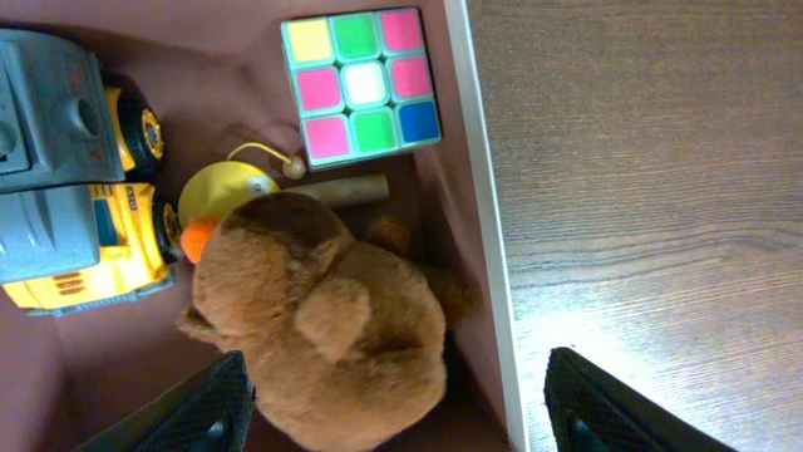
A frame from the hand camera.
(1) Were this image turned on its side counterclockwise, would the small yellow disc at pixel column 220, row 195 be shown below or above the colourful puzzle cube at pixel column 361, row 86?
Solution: below
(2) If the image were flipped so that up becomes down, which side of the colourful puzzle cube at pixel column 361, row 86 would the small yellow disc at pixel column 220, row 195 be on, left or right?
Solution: left
